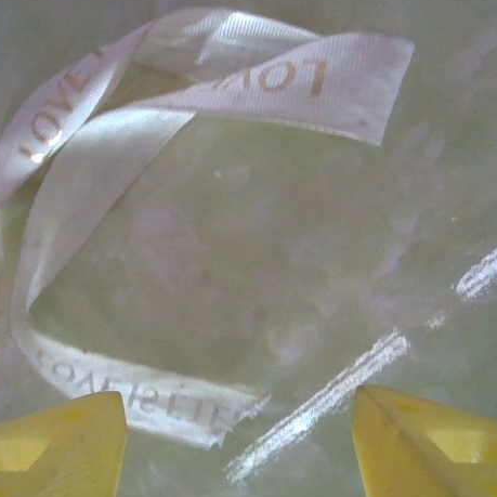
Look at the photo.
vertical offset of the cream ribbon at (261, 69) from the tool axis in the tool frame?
6.8 centimetres up
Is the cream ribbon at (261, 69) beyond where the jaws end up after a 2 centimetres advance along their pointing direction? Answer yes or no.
Yes
